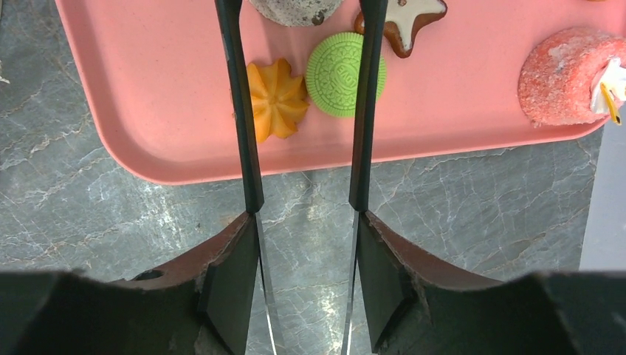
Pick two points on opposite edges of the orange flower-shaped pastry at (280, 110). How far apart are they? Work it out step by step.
Real span: about 4.0 cm
Opposite edges: (274, 62), (284, 138)
Span in pixels = sqrt((284 - 274)^2 + (138 - 62)^2) = 77 px
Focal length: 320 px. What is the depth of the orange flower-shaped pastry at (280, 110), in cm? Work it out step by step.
Depth = focal length * real span / span in pixels = 320 * 4.0 / 77 = 16.6 cm
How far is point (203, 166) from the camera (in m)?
0.18
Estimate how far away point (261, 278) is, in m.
0.22
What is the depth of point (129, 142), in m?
0.17
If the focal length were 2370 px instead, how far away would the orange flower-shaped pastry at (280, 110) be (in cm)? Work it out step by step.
Depth = focal length * real span / span in pixels = 2370 * 4.0 / 77 = 123.1 cm
